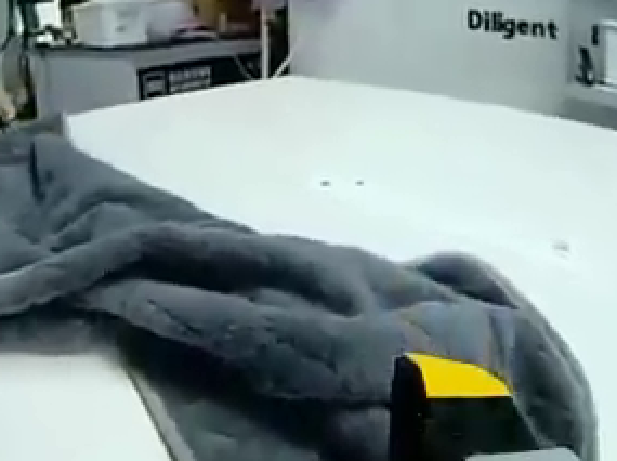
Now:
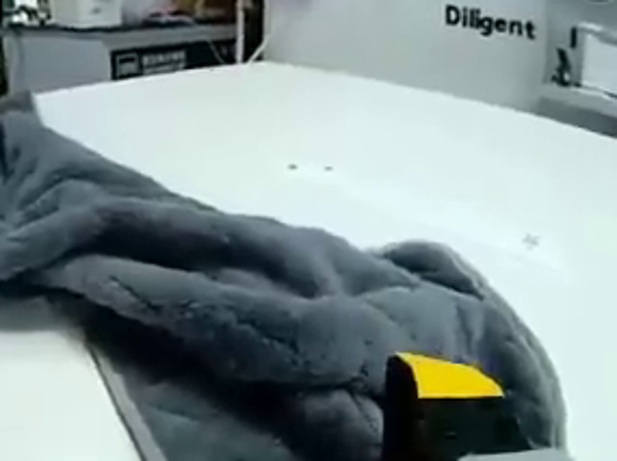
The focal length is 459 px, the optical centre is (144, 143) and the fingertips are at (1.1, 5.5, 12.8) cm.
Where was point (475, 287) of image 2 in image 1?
[507, 298]
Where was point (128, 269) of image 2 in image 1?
[166, 292]
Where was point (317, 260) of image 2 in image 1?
[352, 278]
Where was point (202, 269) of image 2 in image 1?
[239, 290]
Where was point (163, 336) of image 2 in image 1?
[202, 357]
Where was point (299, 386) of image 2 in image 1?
[337, 403]
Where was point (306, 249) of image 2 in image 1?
[341, 268]
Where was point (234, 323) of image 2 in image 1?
[273, 343]
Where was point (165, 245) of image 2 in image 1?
[202, 268]
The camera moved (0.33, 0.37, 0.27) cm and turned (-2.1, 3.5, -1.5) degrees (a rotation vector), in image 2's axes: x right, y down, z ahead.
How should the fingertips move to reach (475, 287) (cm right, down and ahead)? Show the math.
Match in image 1: (507, 298)
Lens distortion: too large to triangulate
Depth ≈ 19.7 cm
Right of the camera ≈ 18.4 cm
Down from the camera ≈ 8.1 cm
From the fingertips = (right, down, depth) − fingertips = (18.4, 8.1, 19.7) − (1.1, 5.5, 12.8) = (17.3, 2.6, 6.9) cm
Between the fingers? no
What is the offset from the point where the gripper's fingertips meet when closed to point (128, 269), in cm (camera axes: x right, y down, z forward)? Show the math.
Match in image 1: (166, 292)
Lens distortion: small
Corrected for the turn = (166, 292) rotated by (2.1, -3.5, 1.5) degrees = (134, 274)
Parallax in x = 134 − 128 = 6 px, too small to triangulate
Depth ≈ 19.2 cm
Right of the camera = (x − centre x) × depth ÷ focal length = (128 − 144) × 19.2 ÷ 459 = -0.7 cm
Down from the camera = (y − centre y) × depth ÷ focal length = (269 − 143) × 19.2 ÷ 459 = 5.3 cm
From the fingertips = (right, down, depth) − fingertips = (-0.7, 5.3, 19.2) − (1.1, 5.5, 12.8) = (-1.8, -0.2, 6.4) cm
Between the fingers? no
